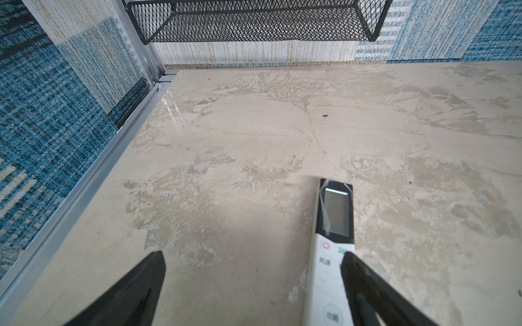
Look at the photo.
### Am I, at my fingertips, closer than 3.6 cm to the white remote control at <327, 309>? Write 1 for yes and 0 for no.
0

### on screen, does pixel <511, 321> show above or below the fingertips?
below

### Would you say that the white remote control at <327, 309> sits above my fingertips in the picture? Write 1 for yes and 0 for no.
0

